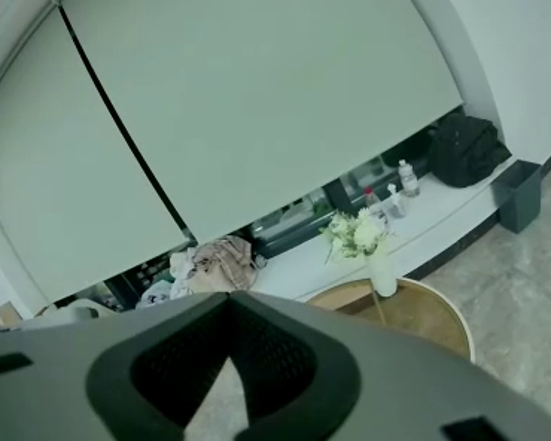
depth gap pixel 215,191 vs pixel 276,100 (cm): 15.2
farther from camera (pixel 319,70 vs pixel 274,270): pixel 274,270
estimated 3D distance, pixel 319,70 to pixel 158,79 (cm): 81.9
